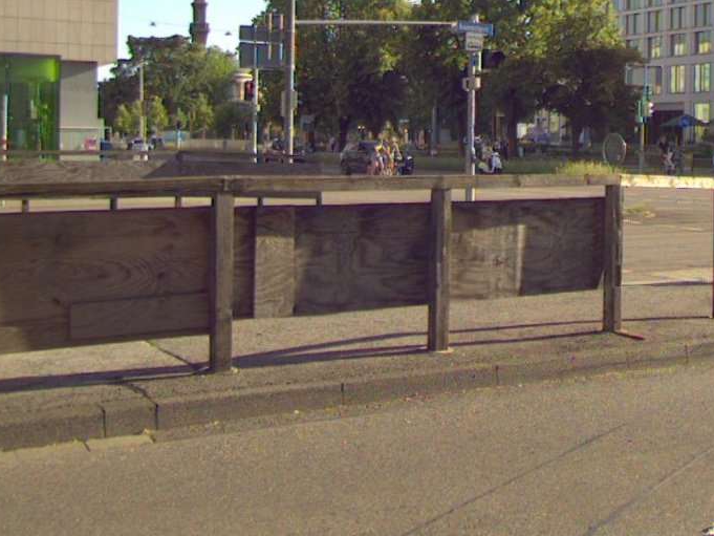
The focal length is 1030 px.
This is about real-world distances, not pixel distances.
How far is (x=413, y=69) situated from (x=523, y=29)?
43.5 ft

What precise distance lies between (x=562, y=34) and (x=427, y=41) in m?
14.7

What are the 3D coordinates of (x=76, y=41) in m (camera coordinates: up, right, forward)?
(8.15, -10.42, 38.59)

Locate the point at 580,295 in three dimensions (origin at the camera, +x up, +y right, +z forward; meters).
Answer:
(-0.22, 1.91, 8.76)

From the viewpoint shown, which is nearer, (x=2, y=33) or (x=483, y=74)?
(x=2, y=33)

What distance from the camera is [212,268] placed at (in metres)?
5.83

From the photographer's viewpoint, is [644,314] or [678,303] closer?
[644,314]

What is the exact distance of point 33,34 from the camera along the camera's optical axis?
3791cm

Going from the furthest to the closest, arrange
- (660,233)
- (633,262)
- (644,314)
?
(660,233), (633,262), (644,314)

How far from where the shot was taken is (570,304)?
8167 millimetres

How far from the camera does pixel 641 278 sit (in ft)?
32.0

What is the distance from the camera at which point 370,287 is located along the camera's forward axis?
6.39m

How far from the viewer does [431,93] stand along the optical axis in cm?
7167

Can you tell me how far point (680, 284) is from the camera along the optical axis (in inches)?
378

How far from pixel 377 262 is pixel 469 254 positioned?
66 cm

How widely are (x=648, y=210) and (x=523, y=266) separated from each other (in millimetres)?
13095

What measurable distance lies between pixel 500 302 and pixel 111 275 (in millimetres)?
3666

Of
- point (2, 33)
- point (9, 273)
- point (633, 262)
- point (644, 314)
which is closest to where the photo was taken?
point (9, 273)

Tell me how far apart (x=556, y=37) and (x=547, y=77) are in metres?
3.52

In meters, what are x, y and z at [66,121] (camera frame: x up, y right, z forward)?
(5.28, -10.67, 38.63)

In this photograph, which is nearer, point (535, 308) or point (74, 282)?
point (74, 282)

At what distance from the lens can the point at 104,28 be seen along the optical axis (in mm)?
38991

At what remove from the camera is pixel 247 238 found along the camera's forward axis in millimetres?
5921
